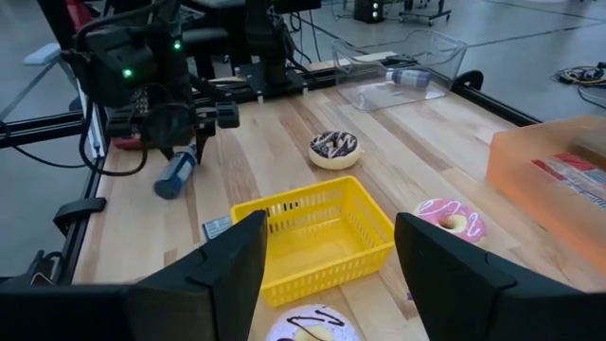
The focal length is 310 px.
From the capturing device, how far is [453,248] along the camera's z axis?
7.6cm

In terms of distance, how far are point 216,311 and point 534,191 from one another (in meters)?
0.444

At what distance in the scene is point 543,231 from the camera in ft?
1.219

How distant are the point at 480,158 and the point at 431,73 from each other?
0.249 meters

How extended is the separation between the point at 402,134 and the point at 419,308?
0.513 meters

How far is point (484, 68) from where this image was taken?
10.898 ft

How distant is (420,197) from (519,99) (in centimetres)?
293.9

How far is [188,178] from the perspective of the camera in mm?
489

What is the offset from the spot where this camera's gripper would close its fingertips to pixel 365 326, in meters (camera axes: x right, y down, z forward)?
(0.049, 0.128, 0.182)

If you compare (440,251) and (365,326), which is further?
(365,326)

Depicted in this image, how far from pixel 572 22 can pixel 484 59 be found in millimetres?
2206

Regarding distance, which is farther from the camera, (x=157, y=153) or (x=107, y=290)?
(x=157, y=153)

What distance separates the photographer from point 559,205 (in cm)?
35.3

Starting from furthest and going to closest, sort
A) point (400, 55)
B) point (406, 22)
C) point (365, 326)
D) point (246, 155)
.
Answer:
point (406, 22), point (400, 55), point (246, 155), point (365, 326)

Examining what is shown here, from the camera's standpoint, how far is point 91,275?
1.146ft

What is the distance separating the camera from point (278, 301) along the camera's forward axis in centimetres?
28.8

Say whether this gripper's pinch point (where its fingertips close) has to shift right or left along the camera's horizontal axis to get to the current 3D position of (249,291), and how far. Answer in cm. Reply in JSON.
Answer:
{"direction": "left", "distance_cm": 2.5}

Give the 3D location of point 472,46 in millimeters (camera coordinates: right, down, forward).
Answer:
(2184, -1607, 3920)

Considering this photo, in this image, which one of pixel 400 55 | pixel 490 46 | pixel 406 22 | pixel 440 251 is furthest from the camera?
pixel 406 22

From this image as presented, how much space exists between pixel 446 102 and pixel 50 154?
83.5 cm

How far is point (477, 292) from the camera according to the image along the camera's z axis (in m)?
0.063

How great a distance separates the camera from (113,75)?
1.025ft

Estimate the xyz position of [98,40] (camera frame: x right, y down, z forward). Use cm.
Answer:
(-20.4, -13.2, 30.5)

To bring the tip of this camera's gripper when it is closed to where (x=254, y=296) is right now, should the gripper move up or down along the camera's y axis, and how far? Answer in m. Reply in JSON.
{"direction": "down", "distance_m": 0.018}

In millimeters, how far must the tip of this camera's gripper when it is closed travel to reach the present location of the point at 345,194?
281

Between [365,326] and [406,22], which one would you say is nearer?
[365,326]

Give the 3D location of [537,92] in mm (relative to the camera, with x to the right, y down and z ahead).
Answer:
(2152, -731, 2797)
